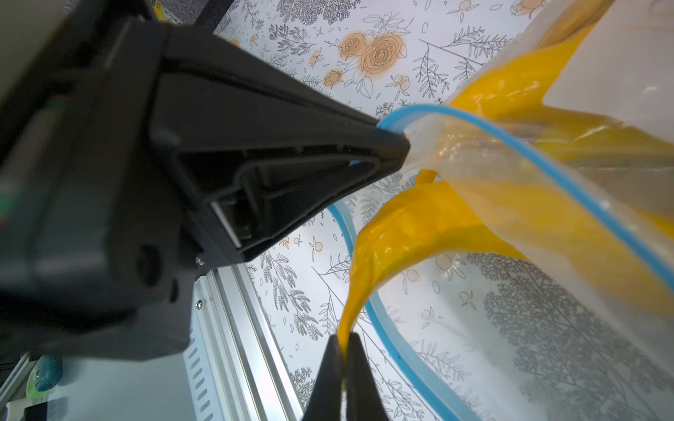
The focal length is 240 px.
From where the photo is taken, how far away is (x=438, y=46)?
0.689 ft

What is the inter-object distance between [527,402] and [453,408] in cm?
4.0

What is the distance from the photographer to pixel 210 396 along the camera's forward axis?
245 mm

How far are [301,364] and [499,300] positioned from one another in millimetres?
162

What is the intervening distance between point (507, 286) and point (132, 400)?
44.3 centimetres

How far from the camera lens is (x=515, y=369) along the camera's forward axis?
0.14 meters

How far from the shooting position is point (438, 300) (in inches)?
6.54

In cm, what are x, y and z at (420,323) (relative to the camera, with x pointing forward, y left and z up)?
(16.8, -5.7, -7.4)

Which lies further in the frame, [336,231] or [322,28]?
[322,28]

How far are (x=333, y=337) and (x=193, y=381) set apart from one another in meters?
0.27

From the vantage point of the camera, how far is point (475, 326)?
15.3cm

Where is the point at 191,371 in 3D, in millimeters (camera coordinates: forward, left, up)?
(265, 167, -167)

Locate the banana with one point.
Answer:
(419,221)

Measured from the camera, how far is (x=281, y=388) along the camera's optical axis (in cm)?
20.9

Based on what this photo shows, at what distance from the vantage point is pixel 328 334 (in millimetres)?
199

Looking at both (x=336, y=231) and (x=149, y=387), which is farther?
(x=149, y=387)

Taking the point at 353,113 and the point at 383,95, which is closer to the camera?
the point at 353,113

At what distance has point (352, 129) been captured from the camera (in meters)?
0.08
